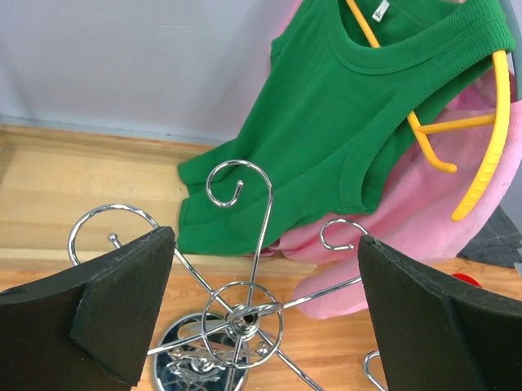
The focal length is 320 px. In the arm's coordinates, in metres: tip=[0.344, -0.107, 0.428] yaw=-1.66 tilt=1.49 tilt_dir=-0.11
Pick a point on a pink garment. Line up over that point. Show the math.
Pink garment: pixel (410, 220)
Going straight down, the gripper lands at: (197, 358)
Gap right in the image ≈ 0.151 m
Gap up in the image ≈ 0.077 m
Image right, in the arm's axes = (cos(yaw), sin(yaw)) = (cos(-1.66), sin(-1.66)) = (-0.089, -0.996)
Image up, in the arm's axes = (-sin(yaw), cos(yaw)) = (0.996, -0.089)
Move = gap right * image right + gap up * image up = 0.151 * (-0.089, -0.996) + 0.077 * (0.996, -0.089) = (0.063, -0.157) m
Goal = tip + move = (0.344, -0.107) + (0.063, -0.157) = (0.407, -0.264) m
Length of the move = sqrt(0.063^2 + (-0.157)^2) = 0.169 m
Lined up before moving (within 0.02 m)? 0.169 >= 0.02, so no
